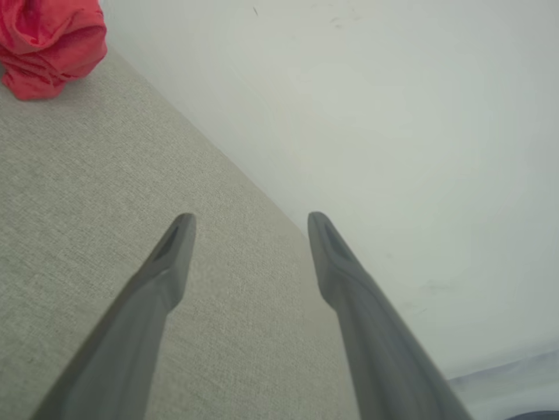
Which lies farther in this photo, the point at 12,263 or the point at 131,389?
the point at 12,263

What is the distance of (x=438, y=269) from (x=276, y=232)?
1.914ft

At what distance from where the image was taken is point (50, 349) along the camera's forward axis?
0.147 metres

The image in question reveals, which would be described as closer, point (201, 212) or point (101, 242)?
point (101, 242)

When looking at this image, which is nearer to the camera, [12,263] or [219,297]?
[12,263]

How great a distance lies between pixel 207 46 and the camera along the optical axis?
0.506 metres

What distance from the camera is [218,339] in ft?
0.777

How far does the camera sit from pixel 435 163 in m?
0.623

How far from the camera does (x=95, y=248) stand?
19.2 cm

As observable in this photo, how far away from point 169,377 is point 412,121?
59.0 centimetres

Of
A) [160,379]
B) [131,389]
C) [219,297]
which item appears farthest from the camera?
[219,297]

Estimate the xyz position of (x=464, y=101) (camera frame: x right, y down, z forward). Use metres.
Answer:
(0.355, -0.207, 0.552)

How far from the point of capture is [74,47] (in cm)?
19.3

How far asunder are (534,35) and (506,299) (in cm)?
70.6

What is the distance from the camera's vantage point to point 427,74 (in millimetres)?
527

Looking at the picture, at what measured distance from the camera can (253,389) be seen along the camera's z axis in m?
0.241

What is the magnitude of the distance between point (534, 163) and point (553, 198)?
0.117 m

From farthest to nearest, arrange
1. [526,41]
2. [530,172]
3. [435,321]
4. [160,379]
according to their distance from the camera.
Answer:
[435,321] → [530,172] → [526,41] → [160,379]

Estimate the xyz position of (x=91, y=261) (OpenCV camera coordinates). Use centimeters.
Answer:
(-12.9, 3.6, 18.6)

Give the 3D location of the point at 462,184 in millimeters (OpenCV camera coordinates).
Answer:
(405, -56, 650)

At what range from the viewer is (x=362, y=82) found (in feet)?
1.762

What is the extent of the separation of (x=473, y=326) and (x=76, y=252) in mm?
1112

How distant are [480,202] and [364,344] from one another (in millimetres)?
755
